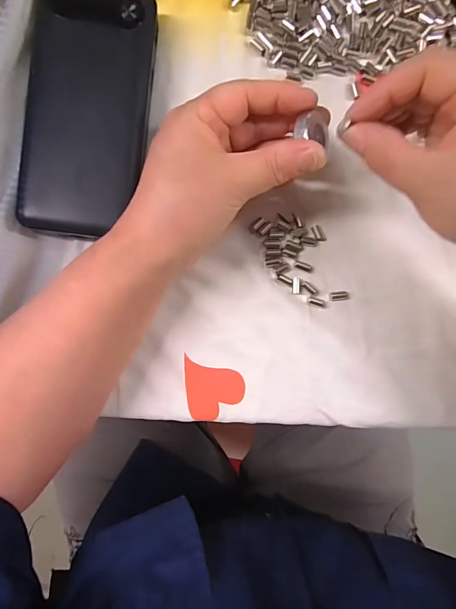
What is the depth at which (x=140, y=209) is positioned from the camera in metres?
0.199

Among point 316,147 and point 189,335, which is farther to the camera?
point 189,335

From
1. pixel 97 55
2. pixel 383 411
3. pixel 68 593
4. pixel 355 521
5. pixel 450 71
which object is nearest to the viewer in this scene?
pixel 450 71

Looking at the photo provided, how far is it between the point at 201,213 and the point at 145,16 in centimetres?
14.1

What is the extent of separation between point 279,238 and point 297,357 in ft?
0.275

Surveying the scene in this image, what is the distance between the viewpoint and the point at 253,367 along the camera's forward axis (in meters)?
0.259

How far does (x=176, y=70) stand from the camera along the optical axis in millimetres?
260

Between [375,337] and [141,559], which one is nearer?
[141,559]

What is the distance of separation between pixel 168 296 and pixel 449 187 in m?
0.170

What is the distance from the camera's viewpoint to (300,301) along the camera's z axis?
0.863 feet

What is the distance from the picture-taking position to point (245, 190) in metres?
0.201

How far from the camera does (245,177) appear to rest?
0.648 feet

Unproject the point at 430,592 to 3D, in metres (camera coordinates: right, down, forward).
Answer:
(0.107, 0.154, 0.199)

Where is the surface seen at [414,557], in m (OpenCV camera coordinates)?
(0.115, 0.156, 0.231)

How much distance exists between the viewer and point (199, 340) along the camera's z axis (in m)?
0.257

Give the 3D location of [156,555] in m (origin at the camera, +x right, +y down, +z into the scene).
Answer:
(-0.041, 0.143, 0.206)

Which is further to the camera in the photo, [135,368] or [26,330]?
[135,368]

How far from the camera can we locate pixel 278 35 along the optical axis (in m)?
0.263

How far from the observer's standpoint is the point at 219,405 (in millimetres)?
258

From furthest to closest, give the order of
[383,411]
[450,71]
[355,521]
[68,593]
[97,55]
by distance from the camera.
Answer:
1. [355,521]
2. [383,411]
3. [97,55]
4. [68,593]
5. [450,71]

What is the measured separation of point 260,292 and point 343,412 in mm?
103

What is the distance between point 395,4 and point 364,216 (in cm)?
14.8

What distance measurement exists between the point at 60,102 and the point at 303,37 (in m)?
0.170
